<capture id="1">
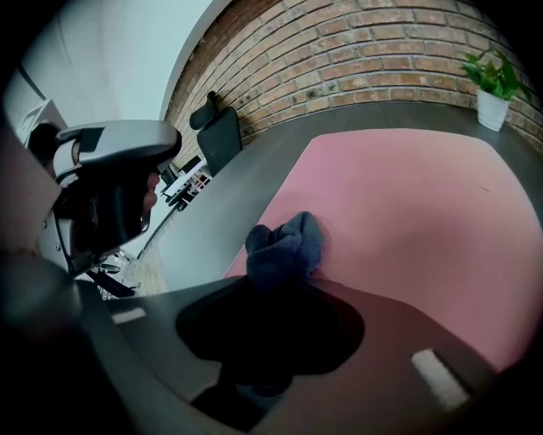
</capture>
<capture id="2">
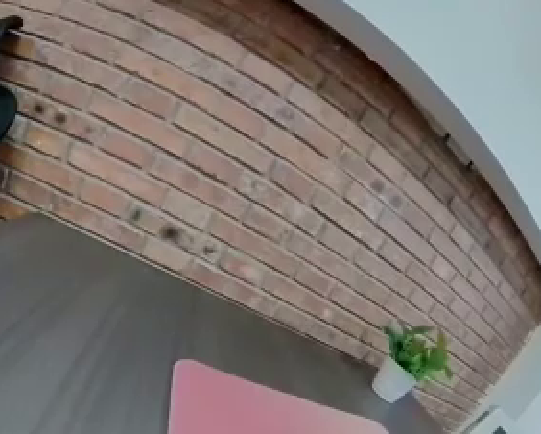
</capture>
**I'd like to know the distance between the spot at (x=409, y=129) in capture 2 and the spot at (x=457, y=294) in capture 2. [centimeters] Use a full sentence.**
Measured in 3D, the distance from the spot at (x=409, y=129) in capture 2 to the spot at (x=457, y=294) in capture 2 is 55.6 centimetres.

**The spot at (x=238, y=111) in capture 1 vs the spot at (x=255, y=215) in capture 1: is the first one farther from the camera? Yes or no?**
yes

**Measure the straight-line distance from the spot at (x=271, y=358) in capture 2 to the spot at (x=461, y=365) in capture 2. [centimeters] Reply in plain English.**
Straight-line distance, the spot at (x=271, y=358) in capture 2 to the spot at (x=461, y=365) in capture 2: 92.4 centimetres.

